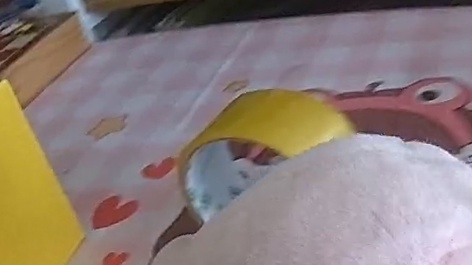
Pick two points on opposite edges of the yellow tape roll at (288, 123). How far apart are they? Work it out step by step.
Real size ≈ 8.5 cm
Edge pixels: (181, 182), (321, 99)
Size in pixels = √((321 − 181)² + (182 − 99)²) = 163 px
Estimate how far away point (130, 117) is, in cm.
51.6
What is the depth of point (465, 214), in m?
0.109
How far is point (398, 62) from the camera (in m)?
0.490
